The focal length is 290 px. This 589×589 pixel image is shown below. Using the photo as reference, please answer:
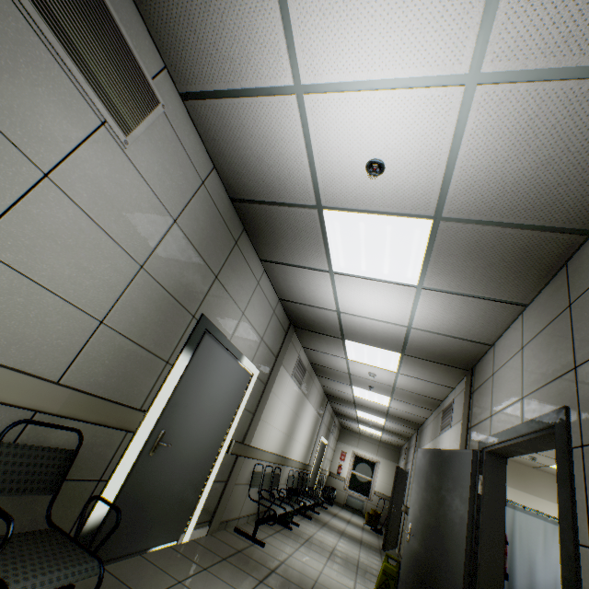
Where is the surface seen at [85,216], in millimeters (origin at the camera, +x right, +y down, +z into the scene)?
(-1286, -478, 1810)

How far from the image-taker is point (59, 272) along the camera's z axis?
1737 millimetres

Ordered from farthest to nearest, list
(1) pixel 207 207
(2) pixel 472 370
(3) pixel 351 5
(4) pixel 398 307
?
(2) pixel 472 370 → (4) pixel 398 307 → (1) pixel 207 207 → (3) pixel 351 5

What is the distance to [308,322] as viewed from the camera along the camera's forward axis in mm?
5117

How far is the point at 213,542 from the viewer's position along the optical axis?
3.84 metres

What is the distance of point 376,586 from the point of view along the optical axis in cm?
395

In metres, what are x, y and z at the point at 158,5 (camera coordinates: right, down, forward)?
(-0.82, -1.75, 1.79)

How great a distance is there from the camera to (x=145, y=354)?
2.46 meters

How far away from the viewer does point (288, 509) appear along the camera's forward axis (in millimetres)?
5348

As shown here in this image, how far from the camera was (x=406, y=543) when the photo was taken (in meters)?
3.98

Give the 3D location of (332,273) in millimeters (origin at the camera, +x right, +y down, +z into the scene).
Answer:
(467, -253, 3602)

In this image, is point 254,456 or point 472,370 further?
point 254,456

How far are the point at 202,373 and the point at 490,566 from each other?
3.33 meters

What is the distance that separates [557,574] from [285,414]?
15.6 ft

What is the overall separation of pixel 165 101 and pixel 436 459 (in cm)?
496

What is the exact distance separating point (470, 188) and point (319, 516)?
33.3 feet

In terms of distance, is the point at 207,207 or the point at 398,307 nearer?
the point at 207,207

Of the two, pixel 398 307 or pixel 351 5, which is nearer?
pixel 351 5

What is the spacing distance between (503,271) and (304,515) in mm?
8391

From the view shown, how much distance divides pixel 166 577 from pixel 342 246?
3.51m

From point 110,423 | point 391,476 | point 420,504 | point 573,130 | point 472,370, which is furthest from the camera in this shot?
point 391,476

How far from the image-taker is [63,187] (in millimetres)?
1675

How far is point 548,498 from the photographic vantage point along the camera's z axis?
7.88 meters
